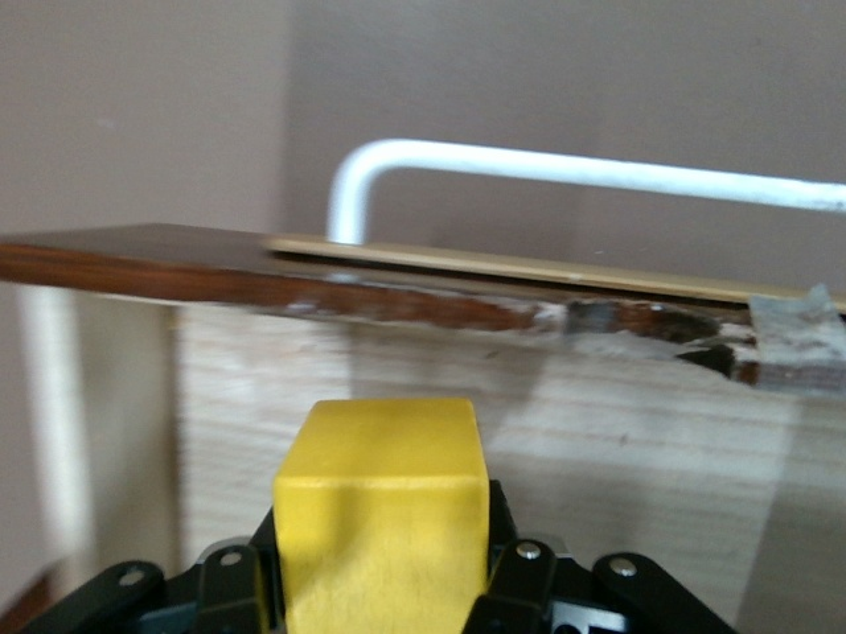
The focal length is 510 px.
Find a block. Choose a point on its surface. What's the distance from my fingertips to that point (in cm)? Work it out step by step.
Where the fingertips would meet: at (392, 505), depth ≈ 16.4 cm
Block: at (380, 507), depth ≈ 11.6 cm
Forward = object depth - fingertip depth = 11.6 - 16.4 = -4.8 cm
Right of the fingertips ≈ 0.0 cm
Down from the fingertips ≈ -1.7 cm
Total distance = √(forward² + right² + down²) = √((-4.8)² + 0.0² + (-1.7)²) = 5.1 cm
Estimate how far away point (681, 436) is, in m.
0.197
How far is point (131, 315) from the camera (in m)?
0.180
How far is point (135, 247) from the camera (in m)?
0.139
